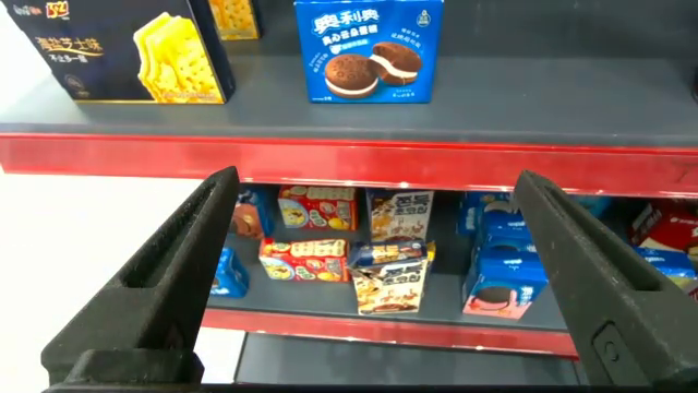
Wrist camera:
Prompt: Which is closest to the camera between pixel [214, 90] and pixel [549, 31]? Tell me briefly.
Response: Pixel [214, 90] is closer.

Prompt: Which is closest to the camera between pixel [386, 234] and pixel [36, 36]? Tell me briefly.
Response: Pixel [36, 36] is closer.

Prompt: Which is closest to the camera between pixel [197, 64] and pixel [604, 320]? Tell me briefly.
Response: Pixel [604, 320] is closer.

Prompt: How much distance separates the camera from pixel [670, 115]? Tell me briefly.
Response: Roughly 27.4 centimetres from the viewpoint.

